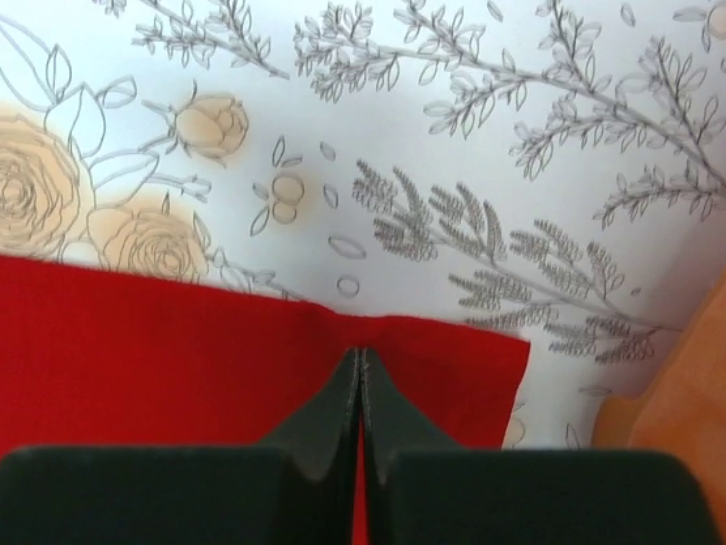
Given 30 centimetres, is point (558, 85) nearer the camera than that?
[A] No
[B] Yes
B
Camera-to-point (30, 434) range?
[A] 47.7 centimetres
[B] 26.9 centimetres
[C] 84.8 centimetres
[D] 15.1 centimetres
D
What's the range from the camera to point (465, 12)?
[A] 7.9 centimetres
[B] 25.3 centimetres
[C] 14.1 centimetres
C
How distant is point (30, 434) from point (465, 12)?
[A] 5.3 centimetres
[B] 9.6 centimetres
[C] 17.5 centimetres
C
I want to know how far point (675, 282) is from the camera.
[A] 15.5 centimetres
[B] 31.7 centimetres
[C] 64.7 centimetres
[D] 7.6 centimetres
A
